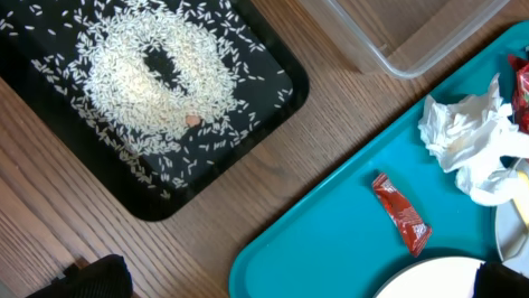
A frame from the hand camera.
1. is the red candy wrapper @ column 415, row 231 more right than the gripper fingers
Yes.
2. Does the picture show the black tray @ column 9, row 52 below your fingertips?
No.
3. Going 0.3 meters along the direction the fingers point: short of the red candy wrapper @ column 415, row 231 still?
No.
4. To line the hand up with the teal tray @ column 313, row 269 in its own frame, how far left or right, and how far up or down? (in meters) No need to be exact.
It's 0.01 meters right and 0.19 meters down in the gripper's frame.
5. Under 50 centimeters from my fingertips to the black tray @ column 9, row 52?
Yes.
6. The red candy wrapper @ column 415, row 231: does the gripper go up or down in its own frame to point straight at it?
Shift down.
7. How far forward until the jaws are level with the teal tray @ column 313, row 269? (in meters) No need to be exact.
0.20 meters.
